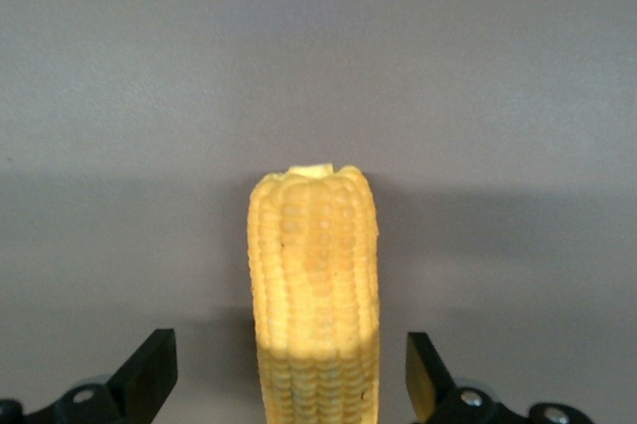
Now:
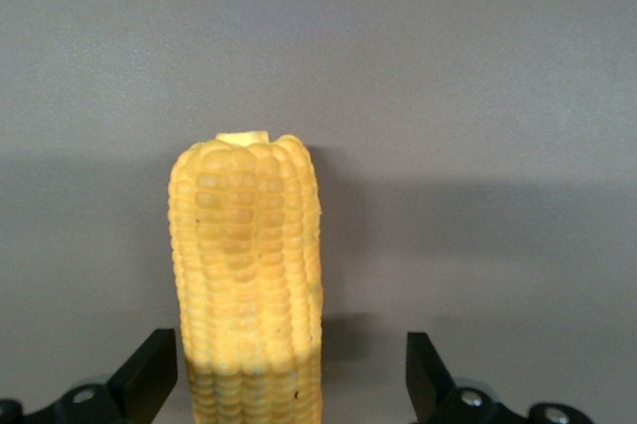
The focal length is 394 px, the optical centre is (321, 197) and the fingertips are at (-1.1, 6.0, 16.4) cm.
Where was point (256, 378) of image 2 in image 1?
[331, 381]
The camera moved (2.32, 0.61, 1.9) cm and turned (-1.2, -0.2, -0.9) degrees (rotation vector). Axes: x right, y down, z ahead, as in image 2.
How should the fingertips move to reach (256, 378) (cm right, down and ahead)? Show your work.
Match in image 1: (331, 381)
Lens distortion: small
Without the rotation = (331, 381) rotated by (1.2, 0.2, 0.9) degrees = (329, 371)
Shift in x = 329 - 256 = 73 px
Pixels from centre = 329 - 321 = 8 px
Depth = (focal length * move right - pixels from centre * move ahead) / shift = (394 * 2.32 - 8 * 1.9) / 73 = (914.08 - 15.2) / 73 = 898.88 / 73 = 12.3 cm
Right of the camera = (x - centre x) * depth / focal length = (256 - 321) * 12.3 / 394 = -2.0 cm
Down from the camera = (y - centre y) * depth / focal length = (378 - 197) * 12.3 / 394 = 5.7 cm
Offset = (right, down, depth) - fingertips = (-2.0, 5.7, 12.3) - (-1.1, 6.0, 16.4) = (-0.9, -0.3, -4.1) cm
Between the fingers? maybe
